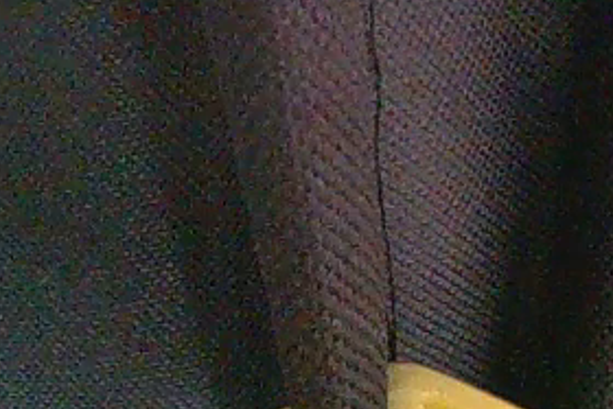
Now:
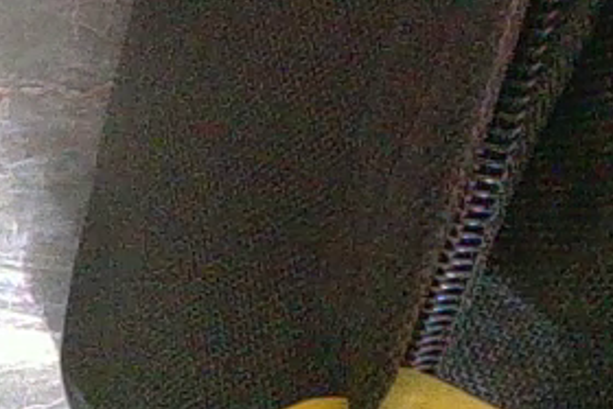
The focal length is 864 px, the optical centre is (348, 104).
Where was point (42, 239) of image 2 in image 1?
out of view
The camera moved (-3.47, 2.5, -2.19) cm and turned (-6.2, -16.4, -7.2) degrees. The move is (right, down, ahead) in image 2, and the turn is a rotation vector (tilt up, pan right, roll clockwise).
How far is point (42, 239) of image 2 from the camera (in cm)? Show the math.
Same point in image 1: out of view, so can't triangulate
Depth ~ 19.7 cm
